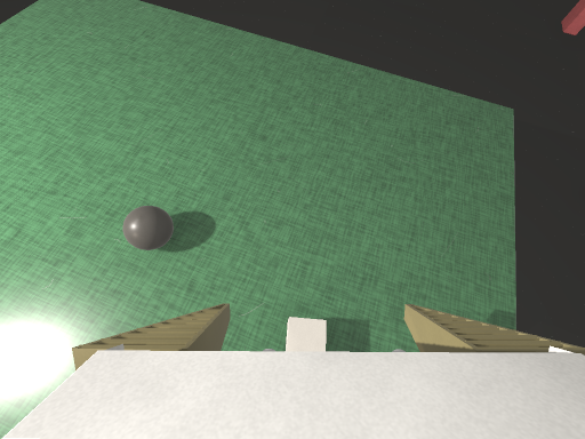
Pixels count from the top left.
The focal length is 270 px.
1. whats the distance gripper tips -> the block seen at (305,335)
Roughly is fine. Say it as you would aloud.
Ten centimetres
2. Which is closer to your fingertips, the point at (221,69) or the ball seen at (147,228)?
The ball seen at (147,228)
3. How far should I advance the hand so its fingertips are level with the point at (275,255)? Roughly is fine. Say it as you would aloud.
Fifteen centimetres
4. teleop check: sideways distance from claw to the point at (2,199)? Roughly is fine. Say it as you would aloud.
Left: thirty-two centimetres
5. please estimate depth for the point at (2,199)
Roughly is fine. Say it as you would aloud.
Twenty-eight centimetres
